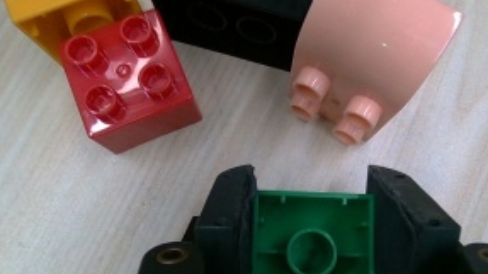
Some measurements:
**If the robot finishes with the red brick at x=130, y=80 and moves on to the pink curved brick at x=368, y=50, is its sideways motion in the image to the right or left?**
right

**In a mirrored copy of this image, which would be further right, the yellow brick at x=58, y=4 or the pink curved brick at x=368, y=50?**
the yellow brick

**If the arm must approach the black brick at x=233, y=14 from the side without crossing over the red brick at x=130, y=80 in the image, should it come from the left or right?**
right

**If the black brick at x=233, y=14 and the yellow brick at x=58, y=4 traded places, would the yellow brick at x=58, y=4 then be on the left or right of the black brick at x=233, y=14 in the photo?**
right

